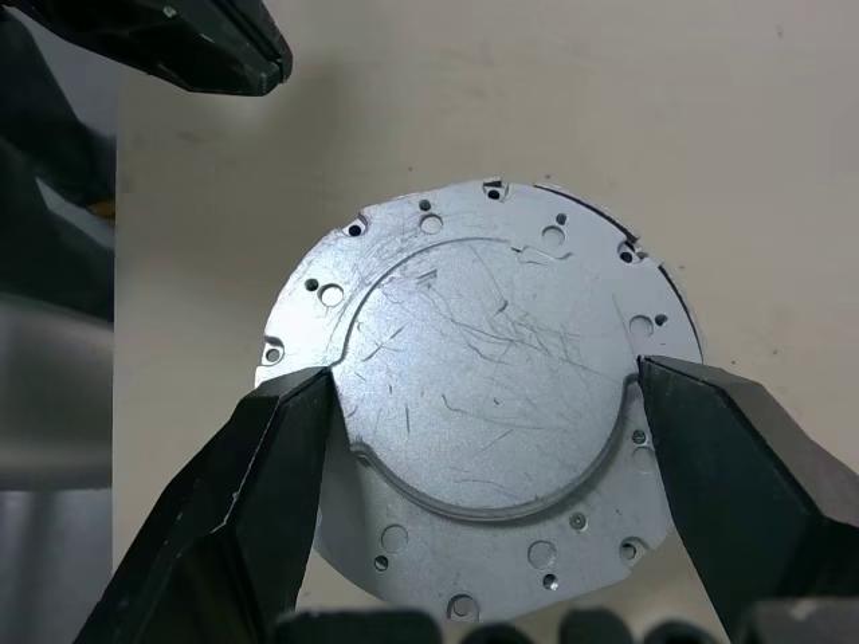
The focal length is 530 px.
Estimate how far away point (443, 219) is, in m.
0.11
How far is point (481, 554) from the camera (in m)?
0.09
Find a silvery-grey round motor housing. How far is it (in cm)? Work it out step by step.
Pixel: (481, 314)
Opposite edges: (418, 194), (562, 597)
Size in pixels = sqrt((562 - 418)**2 + (597 - 194)**2) = 428 px
Physical size ~ 7.9 cm
Distance = focal length * physical size / size in pixels = 530 * 7.9 / 428 = 9.8 cm
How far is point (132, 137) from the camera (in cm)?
17.8
